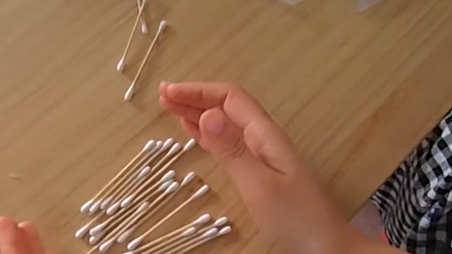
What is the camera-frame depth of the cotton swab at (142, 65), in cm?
31.9
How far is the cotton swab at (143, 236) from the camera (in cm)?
29.6
